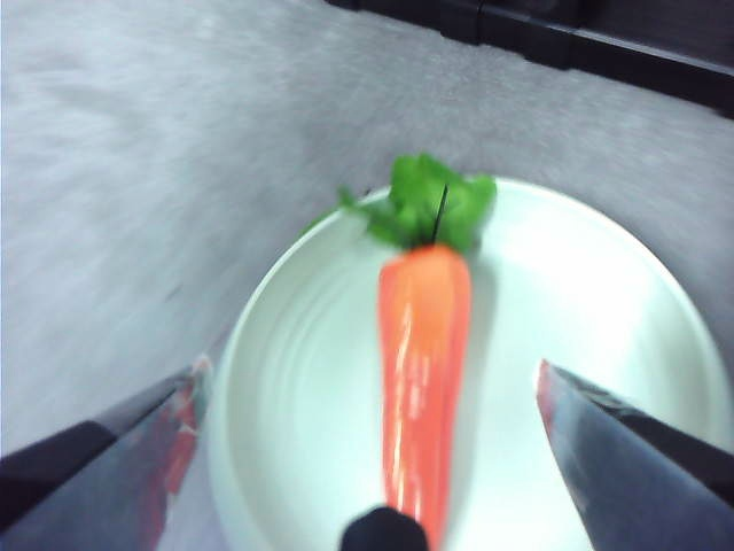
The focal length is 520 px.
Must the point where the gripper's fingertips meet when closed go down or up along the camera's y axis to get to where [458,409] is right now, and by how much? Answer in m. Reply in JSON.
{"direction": "down", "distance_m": 0.032}

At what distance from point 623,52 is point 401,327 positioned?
0.17 metres

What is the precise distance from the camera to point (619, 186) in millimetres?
238

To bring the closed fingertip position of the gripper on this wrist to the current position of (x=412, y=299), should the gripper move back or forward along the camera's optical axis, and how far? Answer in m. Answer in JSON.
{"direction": "forward", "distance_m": 0.068}

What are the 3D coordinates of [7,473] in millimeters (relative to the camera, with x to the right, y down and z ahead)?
(-43, 24, 61)

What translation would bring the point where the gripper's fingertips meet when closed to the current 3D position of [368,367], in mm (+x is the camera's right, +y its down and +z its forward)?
(-3, 18, 106)

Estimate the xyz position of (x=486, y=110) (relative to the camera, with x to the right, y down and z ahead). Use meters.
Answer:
(0.057, -0.085, 0.270)

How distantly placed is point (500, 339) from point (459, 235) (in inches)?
1.94

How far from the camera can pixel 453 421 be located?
0.693 feet

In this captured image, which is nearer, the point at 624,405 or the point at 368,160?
the point at 624,405

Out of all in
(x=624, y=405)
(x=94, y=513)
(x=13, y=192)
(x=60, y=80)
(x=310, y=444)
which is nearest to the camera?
(x=94, y=513)

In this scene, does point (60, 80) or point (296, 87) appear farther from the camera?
point (60, 80)

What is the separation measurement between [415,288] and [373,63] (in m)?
0.16

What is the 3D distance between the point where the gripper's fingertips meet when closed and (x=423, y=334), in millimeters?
69

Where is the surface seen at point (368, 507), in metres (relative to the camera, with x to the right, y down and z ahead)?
(-0.003, 0.099, 0.219)

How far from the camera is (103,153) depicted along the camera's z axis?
335 millimetres

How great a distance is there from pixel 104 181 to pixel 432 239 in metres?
0.23

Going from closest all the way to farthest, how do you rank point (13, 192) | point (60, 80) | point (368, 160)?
point (368, 160)
point (13, 192)
point (60, 80)

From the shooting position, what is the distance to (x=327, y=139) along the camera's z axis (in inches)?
11.44

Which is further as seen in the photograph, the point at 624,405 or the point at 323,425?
the point at 323,425

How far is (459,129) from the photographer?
27.1cm

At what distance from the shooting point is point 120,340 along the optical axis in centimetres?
28.3

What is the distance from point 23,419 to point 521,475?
26.2 centimetres

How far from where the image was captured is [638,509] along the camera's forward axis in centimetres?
7.6

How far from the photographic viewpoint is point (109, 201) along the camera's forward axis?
1.047 feet

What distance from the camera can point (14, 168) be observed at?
35.4cm

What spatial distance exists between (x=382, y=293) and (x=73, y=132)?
26.7 cm
